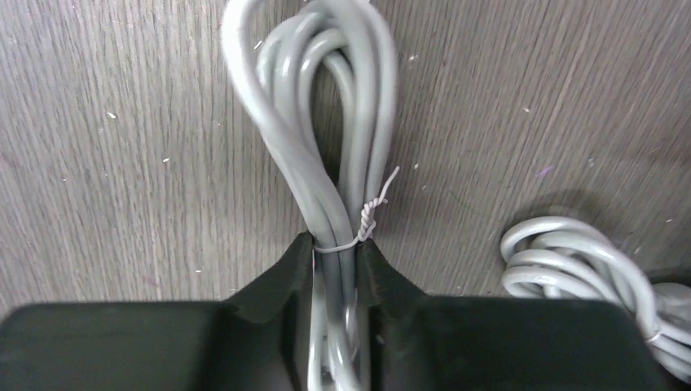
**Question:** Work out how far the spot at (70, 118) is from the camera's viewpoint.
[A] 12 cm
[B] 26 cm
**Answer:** A

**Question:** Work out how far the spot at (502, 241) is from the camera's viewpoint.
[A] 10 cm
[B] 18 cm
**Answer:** B

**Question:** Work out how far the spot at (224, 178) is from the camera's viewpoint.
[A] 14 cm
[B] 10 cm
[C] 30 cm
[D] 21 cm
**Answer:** A

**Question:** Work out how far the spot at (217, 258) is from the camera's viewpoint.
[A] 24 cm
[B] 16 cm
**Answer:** B

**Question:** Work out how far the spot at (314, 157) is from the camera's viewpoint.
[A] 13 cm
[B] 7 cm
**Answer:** A

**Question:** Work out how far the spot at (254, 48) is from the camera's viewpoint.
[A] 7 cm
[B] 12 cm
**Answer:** B

